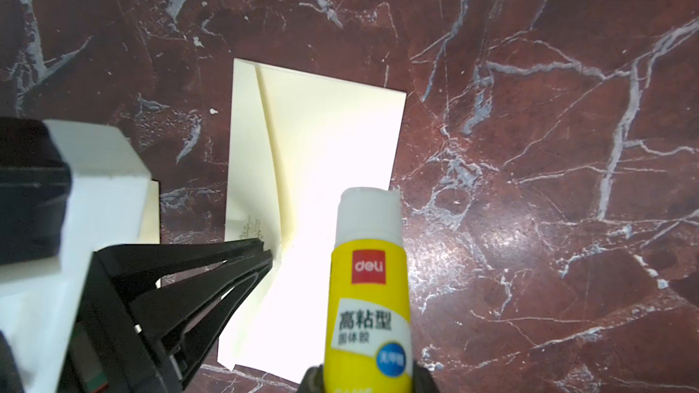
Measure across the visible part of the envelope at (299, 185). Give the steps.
Physical span ≈ 22.0 cm
Edges: (264, 371), (320, 76)
Span in pixels = √((320 - 264)² + (371 - 76)²) = 300 px
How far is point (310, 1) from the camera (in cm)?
19.3
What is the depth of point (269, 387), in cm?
27.5
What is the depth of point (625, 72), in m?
0.18
